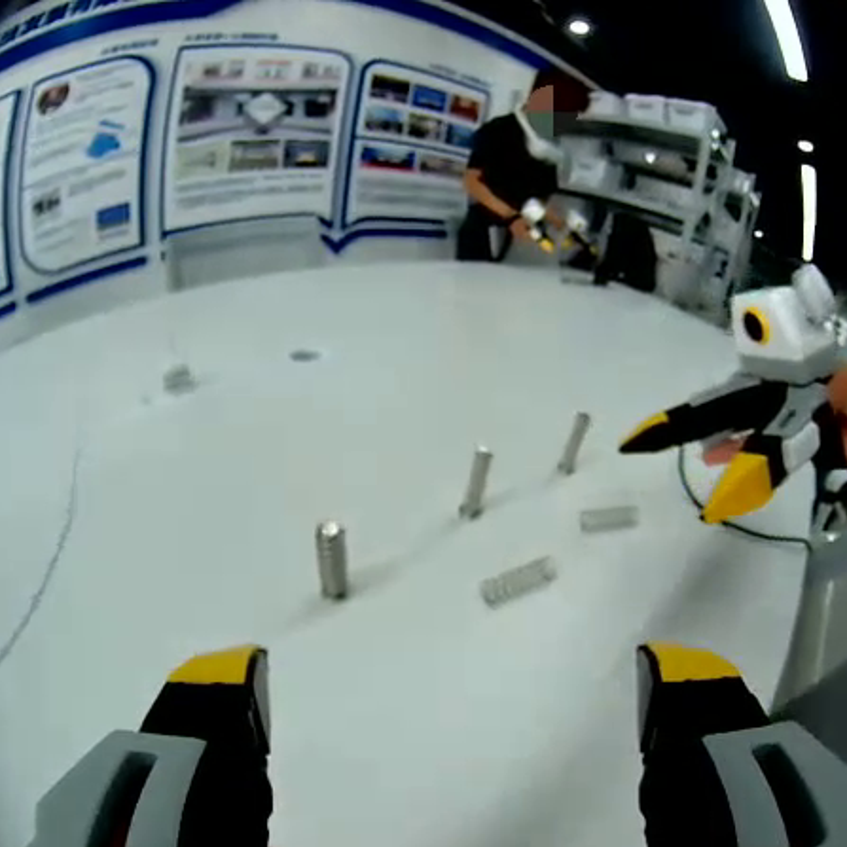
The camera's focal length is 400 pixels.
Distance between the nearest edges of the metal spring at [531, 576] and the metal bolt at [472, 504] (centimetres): 5.6
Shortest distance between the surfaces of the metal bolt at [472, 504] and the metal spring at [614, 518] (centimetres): 7.8
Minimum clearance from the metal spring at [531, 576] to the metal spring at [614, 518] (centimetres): 5.4
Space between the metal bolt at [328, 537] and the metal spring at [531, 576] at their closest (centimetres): 8.2
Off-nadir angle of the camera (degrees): 58
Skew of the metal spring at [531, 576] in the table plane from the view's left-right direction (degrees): 22
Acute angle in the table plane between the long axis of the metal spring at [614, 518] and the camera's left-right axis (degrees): 7
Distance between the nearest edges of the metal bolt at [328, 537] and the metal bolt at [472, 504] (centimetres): 10.3
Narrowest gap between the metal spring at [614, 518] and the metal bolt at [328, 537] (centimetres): 17.9
